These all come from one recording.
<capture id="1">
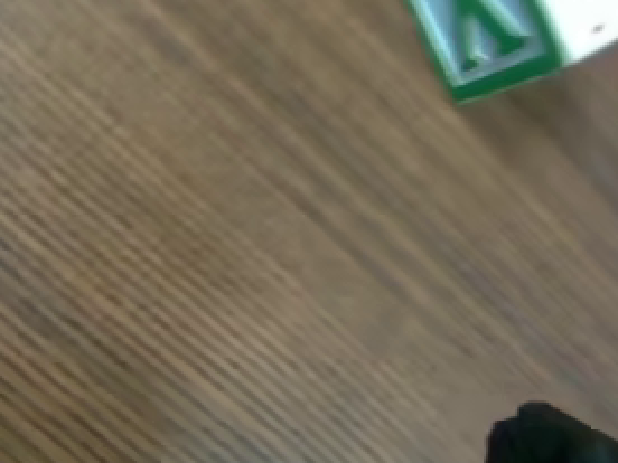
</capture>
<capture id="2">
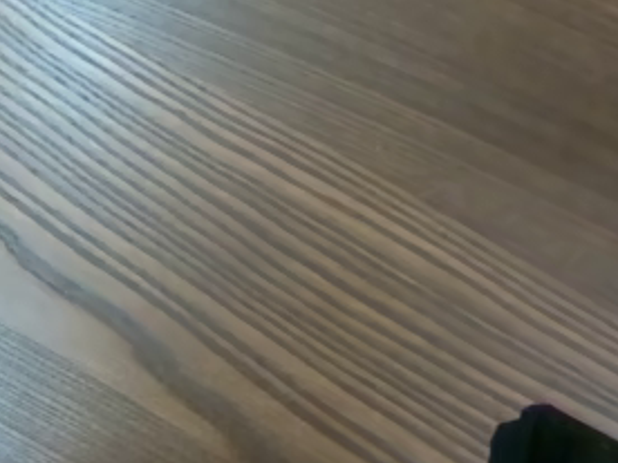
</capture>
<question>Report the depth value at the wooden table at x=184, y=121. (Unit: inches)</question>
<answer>13.6 in</answer>
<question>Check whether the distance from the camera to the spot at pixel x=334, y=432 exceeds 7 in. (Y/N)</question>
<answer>Y</answer>
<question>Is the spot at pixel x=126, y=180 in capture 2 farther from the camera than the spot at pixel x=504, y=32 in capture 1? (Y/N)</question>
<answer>Y</answer>
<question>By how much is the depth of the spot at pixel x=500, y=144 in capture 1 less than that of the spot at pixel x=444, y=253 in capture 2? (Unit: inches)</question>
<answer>7.2 in</answer>
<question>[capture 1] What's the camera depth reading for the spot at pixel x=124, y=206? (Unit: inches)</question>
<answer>4.8 in</answer>
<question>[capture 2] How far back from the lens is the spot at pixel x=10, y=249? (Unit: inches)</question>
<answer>13.2 in</answer>
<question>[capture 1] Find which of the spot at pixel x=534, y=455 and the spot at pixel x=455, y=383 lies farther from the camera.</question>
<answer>the spot at pixel x=455, y=383</answer>
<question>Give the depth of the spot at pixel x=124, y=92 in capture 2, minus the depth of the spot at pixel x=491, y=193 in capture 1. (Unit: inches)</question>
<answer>7.1 in</answer>
